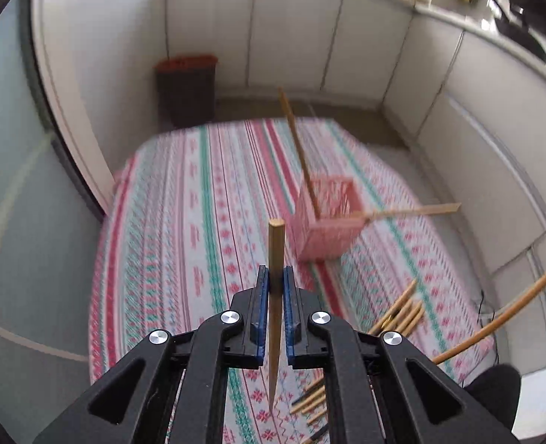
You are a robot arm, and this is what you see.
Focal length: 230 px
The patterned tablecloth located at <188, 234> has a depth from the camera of 33 centimetres.
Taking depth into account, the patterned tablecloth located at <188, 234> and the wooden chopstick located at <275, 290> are 25 centimetres apart.
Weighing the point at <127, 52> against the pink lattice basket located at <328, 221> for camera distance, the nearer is the pink lattice basket located at <328, 221>.
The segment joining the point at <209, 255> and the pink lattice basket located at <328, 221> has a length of 17 centimetres.
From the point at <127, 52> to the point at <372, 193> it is 80 centimetres.
